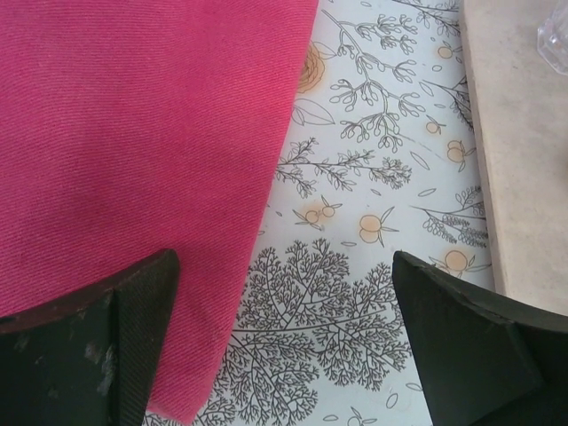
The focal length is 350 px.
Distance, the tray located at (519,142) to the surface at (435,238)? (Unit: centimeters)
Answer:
Around 7.8cm.
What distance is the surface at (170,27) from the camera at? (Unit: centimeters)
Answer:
The depth is 16.9cm.
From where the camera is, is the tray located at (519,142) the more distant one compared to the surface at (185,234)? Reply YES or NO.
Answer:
YES
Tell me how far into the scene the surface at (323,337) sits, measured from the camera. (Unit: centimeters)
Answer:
The camera is 16.4cm from the surface at (323,337).
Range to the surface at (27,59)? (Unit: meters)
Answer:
The camera is 0.135m from the surface at (27,59).
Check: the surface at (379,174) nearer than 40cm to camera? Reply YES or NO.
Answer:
YES
